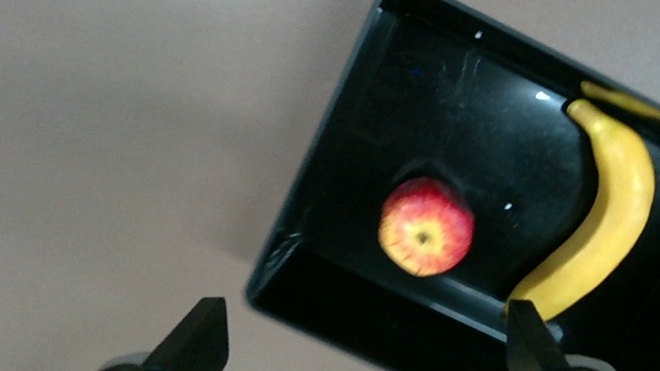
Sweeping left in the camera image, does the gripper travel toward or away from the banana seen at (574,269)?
away from
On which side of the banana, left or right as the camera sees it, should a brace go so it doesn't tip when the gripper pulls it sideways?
left
